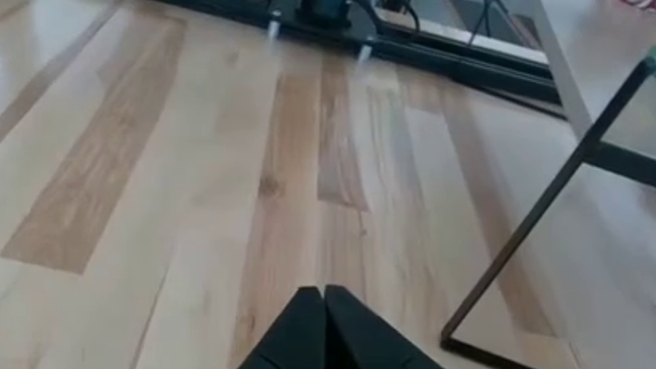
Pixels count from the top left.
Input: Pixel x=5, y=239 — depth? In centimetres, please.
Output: 27 cm.
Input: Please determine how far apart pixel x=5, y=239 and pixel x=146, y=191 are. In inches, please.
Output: 4 in.
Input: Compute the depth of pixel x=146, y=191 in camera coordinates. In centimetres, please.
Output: 34 cm.
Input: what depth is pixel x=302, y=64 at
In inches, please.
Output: 22 in.
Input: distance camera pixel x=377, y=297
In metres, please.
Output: 0.33 m.
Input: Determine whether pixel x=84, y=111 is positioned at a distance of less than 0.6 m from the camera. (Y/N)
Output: Y.
